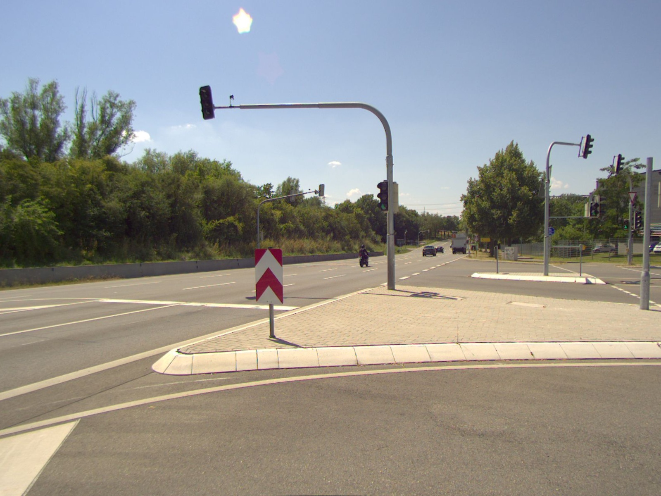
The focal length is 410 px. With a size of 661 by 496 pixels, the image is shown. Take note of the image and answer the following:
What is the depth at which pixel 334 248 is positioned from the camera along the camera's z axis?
186ft

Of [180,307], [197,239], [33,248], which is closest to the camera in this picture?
[180,307]

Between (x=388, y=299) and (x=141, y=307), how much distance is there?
6.06 m

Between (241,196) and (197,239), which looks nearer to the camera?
(197,239)

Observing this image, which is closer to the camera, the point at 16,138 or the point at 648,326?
the point at 648,326

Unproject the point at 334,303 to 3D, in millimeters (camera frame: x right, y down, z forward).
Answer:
(87, 1158, 8886)

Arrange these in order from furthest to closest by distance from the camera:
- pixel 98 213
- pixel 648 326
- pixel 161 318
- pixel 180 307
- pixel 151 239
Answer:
1. pixel 151 239
2. pixel 98 213
3. pixel 180 307
4. pixel 161 318
5. pixel 648 326

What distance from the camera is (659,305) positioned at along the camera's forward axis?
30.0ft

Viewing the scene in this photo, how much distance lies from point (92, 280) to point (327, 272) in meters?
11.9

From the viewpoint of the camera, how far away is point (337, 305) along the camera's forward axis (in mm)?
8601

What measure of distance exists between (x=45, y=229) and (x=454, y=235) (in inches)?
2541

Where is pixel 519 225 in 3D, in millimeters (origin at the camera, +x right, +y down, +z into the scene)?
(17999, -2063, 38994)

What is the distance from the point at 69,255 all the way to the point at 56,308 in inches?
582

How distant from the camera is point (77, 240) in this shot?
79.6 feet

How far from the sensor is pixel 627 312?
8.19 meters

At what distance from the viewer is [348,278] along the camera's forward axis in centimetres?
1734

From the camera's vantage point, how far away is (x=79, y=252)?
23.3 m

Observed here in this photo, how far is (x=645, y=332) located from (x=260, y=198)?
137 ft

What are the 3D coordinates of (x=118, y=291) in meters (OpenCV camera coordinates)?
(-7.31, 1.44, 13.96)

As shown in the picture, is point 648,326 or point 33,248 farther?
point 33,248

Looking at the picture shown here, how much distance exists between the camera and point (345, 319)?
284 inches

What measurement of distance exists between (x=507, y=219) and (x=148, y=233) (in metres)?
31.3

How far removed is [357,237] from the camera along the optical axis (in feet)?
244
